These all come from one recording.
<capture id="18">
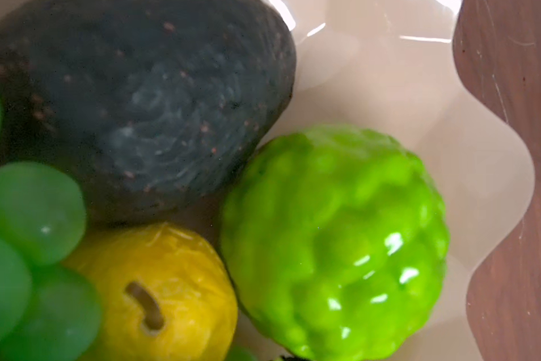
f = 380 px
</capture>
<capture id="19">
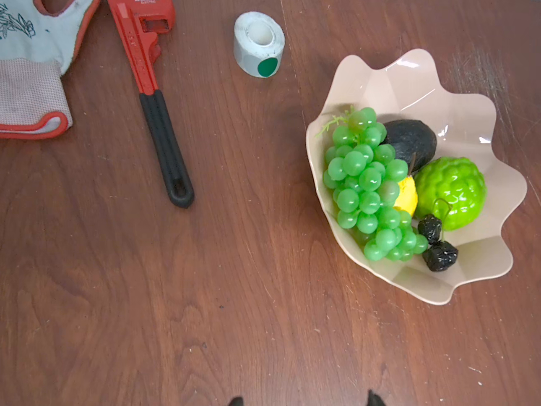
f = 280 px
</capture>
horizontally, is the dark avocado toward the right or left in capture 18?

left

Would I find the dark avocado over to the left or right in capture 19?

right

